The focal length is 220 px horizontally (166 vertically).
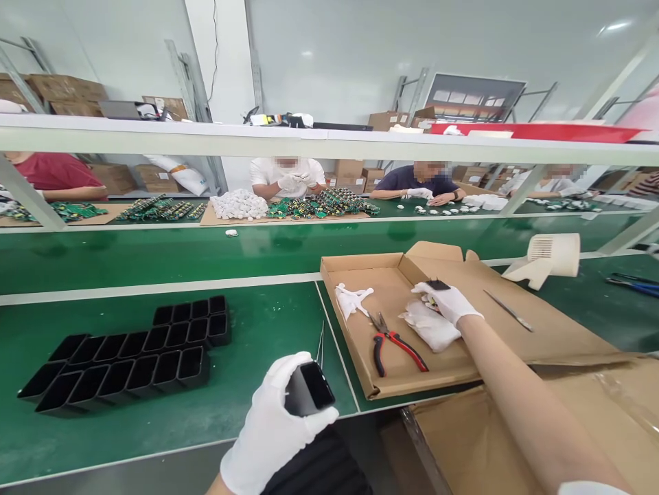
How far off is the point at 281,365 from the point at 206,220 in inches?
33.53

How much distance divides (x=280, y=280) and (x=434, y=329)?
0.410 metres

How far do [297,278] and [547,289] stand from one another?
0.731 metres

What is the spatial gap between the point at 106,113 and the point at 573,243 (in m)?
1.045

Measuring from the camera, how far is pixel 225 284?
1.936ft

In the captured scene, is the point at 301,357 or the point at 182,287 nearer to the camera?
the point at 301,357

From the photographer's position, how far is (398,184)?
1.405 metres

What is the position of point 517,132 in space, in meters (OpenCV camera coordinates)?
(0.424, -0.347, 0.531)

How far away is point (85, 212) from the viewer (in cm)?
82.1

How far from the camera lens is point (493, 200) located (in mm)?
1431

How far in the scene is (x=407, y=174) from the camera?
1.383m

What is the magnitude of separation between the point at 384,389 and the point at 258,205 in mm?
904

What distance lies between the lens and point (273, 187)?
108.1cm

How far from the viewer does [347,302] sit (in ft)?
1.700

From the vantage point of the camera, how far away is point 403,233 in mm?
1595

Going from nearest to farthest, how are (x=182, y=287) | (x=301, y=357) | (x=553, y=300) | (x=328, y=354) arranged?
(x=301, y=357)
(x=328, y=354)
(x=182, y=287)
(x=553, y=300)

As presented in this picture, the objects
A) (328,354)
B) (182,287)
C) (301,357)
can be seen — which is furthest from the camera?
(182,287)

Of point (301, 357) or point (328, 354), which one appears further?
point (328, 354)

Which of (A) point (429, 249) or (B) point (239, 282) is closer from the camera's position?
(B) point (239, 282)

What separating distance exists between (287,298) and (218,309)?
16.4cm

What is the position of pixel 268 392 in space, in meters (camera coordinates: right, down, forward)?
(-0.067, 0.210, 0.233)

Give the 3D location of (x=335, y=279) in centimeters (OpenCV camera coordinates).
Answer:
(1.4, 11.6, 59.2)

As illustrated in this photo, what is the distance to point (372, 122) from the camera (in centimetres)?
279.8
